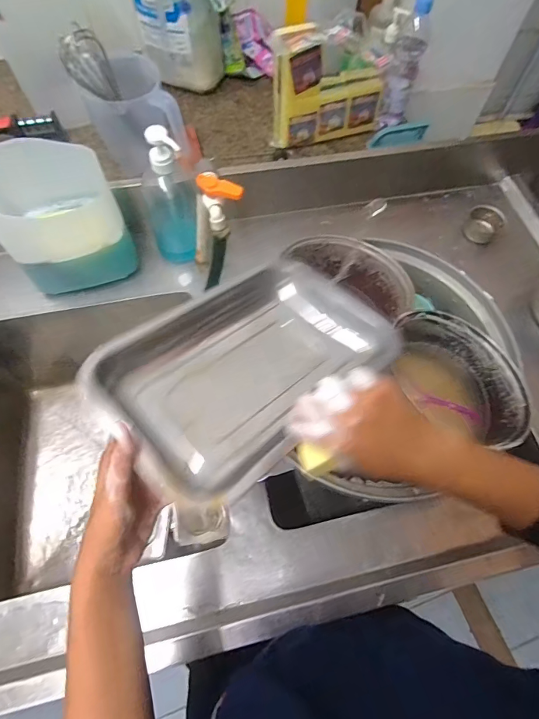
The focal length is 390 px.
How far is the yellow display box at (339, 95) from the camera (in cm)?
82.2
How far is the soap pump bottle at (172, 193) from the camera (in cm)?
66.5
